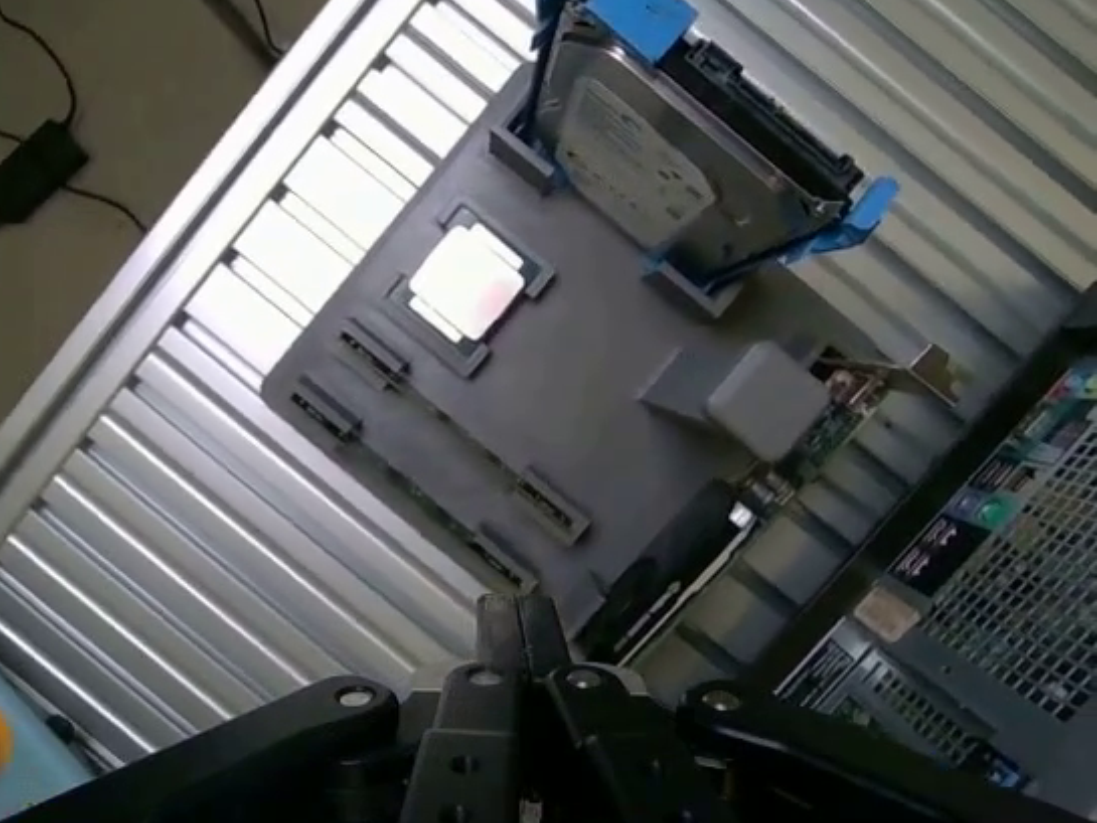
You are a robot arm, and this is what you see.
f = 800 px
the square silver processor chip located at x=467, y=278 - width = 4.2 centimeters.
